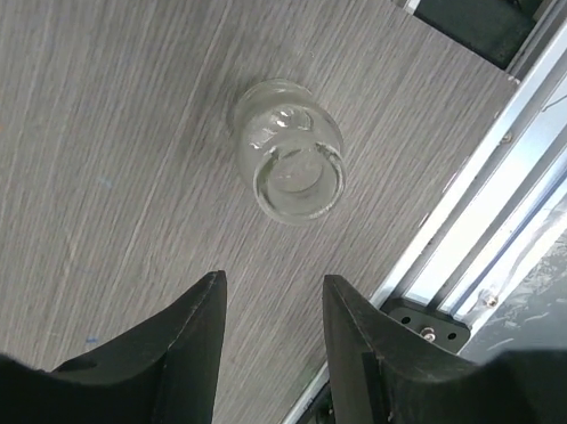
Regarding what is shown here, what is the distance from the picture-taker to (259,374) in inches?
12.48

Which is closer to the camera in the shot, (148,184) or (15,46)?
(15,46)

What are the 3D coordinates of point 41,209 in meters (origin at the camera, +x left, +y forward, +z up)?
(0.131, 0.240, 0.001)

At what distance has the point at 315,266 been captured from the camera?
0.28 metres

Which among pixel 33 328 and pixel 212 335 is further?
pixel 33 328

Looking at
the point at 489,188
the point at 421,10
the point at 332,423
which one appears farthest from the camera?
the point at 332,423

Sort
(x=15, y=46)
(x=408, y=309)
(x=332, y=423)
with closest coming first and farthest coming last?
(x=15, y=46)
(x=408, y=309)
(x=332, y=423)

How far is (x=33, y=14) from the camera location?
0.20 metres

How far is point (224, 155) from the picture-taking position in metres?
0.24

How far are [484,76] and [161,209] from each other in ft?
0.61

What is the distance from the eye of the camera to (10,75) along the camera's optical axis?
0.21 metres

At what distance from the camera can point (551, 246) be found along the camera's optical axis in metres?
0.29

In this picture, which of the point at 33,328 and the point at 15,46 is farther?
the point at 33,328

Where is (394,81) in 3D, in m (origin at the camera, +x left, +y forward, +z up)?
(-0.057, 0.232, 0.067)

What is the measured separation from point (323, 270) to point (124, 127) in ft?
0.47

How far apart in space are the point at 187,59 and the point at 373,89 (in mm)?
94

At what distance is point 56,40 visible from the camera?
205 millimetres

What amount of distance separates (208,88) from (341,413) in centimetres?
16.9

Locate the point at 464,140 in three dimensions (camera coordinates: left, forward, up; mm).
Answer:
(-101, 252, 40)

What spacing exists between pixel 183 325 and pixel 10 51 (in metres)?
0.18

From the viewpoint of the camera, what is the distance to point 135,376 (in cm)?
6.1

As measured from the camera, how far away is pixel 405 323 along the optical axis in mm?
296

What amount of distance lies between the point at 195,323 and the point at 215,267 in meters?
0.17
